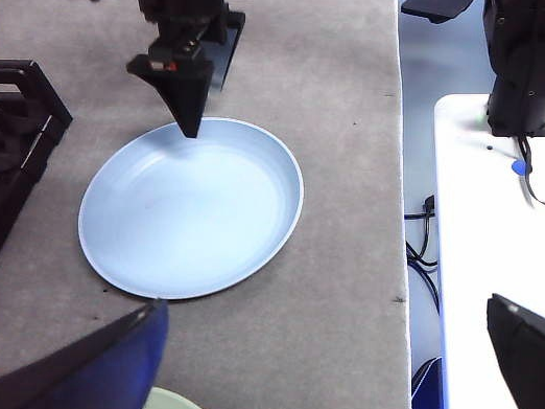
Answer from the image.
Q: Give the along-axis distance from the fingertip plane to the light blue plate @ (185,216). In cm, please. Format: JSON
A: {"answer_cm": 30.7}
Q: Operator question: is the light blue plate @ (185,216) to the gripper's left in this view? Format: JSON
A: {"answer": true}
